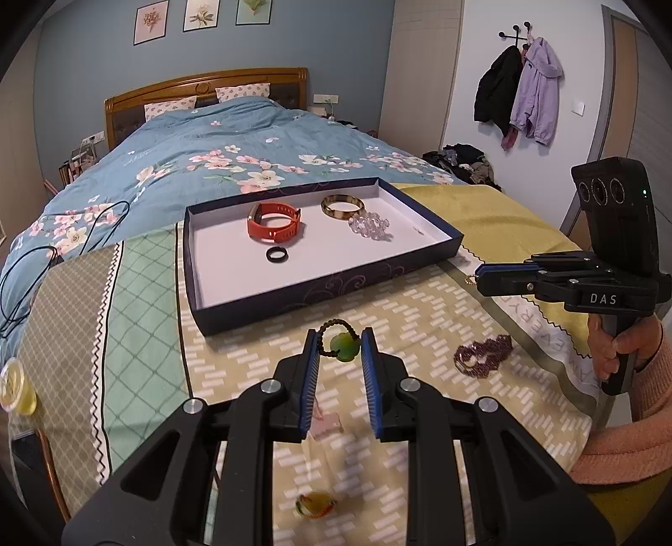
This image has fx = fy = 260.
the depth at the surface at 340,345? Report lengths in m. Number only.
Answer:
0.127
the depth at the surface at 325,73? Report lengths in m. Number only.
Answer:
1.923
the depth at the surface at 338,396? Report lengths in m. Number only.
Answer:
0.164
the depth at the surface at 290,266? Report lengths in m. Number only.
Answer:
0.262
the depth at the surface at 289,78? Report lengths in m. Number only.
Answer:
1.767
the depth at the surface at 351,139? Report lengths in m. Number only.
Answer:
1.144
